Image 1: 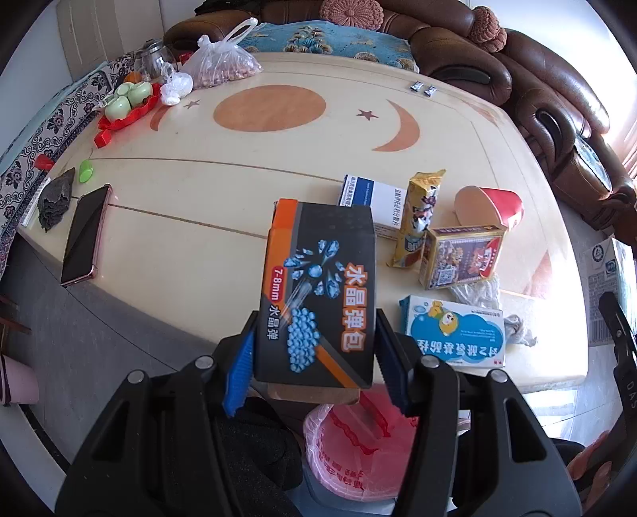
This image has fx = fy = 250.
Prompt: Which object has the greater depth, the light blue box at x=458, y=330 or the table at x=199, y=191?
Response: table

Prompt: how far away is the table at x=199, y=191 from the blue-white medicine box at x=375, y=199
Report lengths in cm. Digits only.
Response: 21.7

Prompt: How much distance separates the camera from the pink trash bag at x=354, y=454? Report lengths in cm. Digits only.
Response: 43.6

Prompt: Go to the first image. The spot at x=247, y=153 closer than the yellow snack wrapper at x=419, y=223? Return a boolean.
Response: False

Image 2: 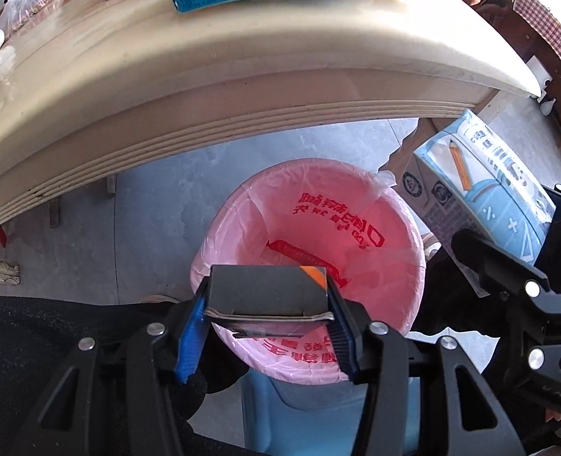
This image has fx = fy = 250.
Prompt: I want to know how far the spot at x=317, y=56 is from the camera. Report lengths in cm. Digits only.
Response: 11.0

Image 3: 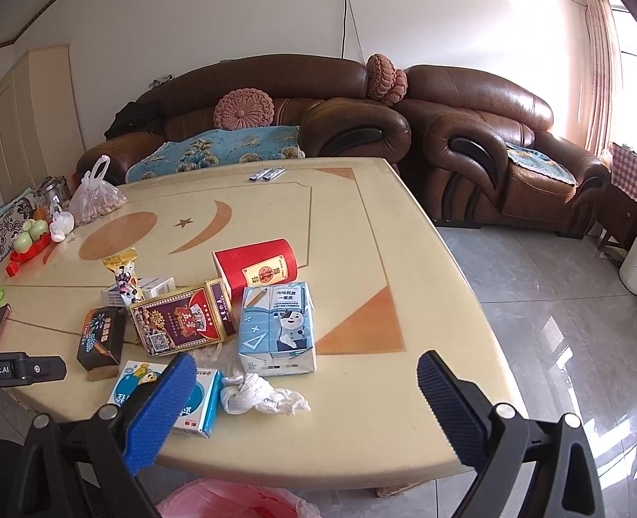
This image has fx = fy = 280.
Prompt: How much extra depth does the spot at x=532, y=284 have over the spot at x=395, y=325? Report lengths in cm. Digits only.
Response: 70.1

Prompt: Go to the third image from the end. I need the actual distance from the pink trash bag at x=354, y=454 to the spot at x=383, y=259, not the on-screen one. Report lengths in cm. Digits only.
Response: 50.3

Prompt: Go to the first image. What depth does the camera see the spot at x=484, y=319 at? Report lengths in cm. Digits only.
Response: 19.3

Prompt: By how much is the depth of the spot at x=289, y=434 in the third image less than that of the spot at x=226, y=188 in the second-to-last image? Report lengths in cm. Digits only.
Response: 37.7

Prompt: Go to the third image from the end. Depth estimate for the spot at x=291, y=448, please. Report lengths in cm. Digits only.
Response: 26.1

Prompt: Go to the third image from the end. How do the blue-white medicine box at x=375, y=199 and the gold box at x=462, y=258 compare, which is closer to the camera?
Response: gold box

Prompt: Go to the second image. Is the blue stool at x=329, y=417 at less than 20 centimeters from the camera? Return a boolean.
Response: False

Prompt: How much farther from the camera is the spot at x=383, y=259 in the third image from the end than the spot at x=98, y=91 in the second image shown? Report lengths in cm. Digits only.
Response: 16.1

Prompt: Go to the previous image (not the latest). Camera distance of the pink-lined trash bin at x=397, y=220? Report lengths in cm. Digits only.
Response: 28.4

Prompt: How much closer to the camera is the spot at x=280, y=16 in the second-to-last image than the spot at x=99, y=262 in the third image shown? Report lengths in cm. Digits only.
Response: 30.9

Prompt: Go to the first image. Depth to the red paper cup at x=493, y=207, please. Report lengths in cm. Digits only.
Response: 21.7

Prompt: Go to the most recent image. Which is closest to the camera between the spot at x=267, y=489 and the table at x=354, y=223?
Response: spot at x=267, y=489

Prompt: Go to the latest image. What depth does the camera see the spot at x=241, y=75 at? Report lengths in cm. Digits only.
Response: 144.4

